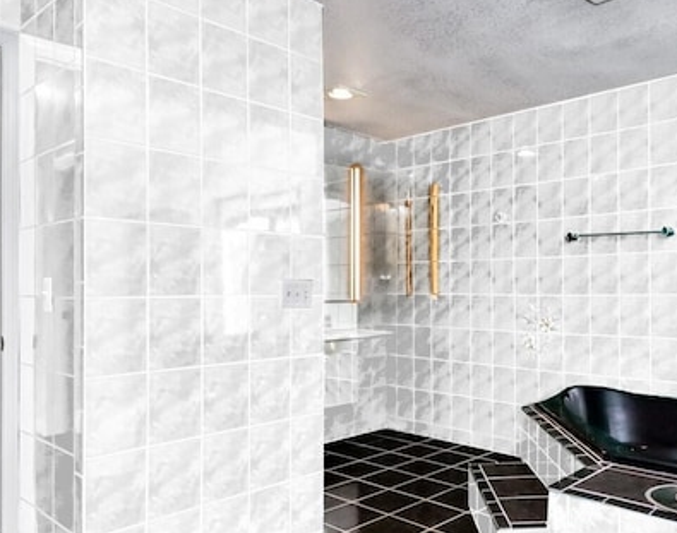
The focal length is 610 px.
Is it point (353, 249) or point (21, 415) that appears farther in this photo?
point (353, 249)

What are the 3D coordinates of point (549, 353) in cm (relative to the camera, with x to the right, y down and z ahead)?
(135, 56, 388)

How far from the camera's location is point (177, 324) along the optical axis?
6.89 feet

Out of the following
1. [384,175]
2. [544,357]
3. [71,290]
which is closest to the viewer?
[71,290]

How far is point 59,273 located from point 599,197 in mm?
3031

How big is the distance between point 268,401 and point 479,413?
229 cm

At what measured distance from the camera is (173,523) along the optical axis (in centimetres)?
205

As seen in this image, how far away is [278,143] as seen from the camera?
97.1 inches

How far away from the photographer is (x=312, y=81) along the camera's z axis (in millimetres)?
2595

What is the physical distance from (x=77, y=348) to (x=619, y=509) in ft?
5.65

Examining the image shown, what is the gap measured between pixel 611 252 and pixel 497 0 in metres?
1.77

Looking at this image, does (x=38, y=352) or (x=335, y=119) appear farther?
(x=335, y=119)

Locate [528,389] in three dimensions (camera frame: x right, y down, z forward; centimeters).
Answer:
(125, 81, 397)

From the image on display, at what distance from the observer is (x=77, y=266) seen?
6.29 ft

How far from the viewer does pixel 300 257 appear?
2.53 metres

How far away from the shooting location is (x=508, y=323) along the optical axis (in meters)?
4.10

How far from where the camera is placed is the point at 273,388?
2384 mm

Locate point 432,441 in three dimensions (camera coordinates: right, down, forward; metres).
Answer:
(0.69, 1.28, 4.39)

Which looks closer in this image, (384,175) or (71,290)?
(71,290)

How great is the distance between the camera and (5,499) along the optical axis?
2175 mm

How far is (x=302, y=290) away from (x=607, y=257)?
2.09 m

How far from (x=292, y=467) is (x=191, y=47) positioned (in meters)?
1.63

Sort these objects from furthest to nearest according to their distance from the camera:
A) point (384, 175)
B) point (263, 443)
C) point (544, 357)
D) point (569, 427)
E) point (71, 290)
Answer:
point (384, 175) > point (544, 357) > point (569, 427) > point (263, 443) > point (71, 290)
